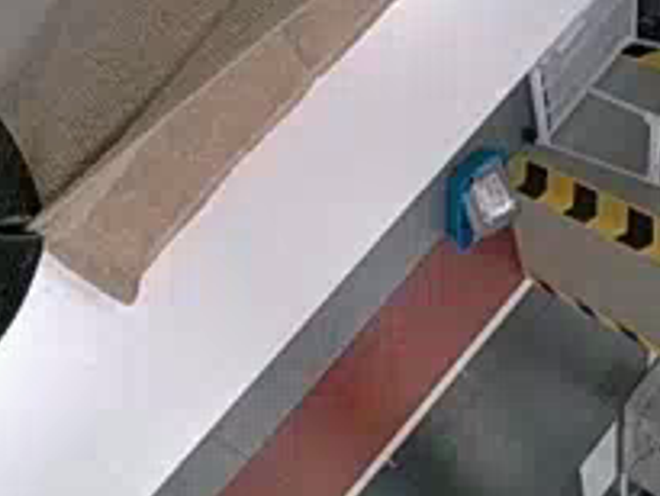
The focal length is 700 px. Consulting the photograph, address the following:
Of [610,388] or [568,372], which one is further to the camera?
[610,388]

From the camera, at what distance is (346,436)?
2.69 metres

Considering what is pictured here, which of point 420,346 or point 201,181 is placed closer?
point 201,181

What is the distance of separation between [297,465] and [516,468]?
2.69m

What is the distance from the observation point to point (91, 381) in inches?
18.02

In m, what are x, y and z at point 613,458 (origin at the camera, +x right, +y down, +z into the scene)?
(2.820, 2.114, 7.306)

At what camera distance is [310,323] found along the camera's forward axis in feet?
7.02

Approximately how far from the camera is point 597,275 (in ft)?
8.70

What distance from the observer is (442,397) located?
320.9 cm

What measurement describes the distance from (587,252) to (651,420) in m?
4.77

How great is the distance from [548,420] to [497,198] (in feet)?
9.41

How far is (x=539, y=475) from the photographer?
17.542ft

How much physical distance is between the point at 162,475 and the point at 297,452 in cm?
200.5

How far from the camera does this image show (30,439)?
1.454 feet

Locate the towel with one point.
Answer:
(210, 85)

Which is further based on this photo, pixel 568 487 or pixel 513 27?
pixel 568 487

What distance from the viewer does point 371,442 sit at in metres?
2.91

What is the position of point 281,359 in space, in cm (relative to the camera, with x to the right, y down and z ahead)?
(-15.1, 33.4, 211.4)
